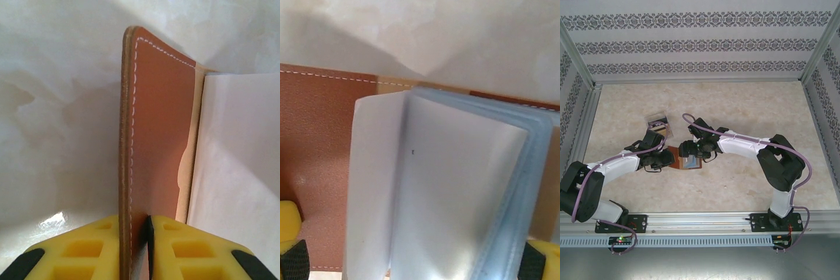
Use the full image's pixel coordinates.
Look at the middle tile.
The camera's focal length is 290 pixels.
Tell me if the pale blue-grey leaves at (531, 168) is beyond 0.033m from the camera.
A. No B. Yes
B
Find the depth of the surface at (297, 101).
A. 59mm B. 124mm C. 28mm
B
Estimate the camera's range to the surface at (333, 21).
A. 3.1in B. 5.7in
B
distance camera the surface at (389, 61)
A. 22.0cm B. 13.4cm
B
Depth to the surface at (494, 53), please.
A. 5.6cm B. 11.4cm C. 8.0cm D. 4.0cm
B
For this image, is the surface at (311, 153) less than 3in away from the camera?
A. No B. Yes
A
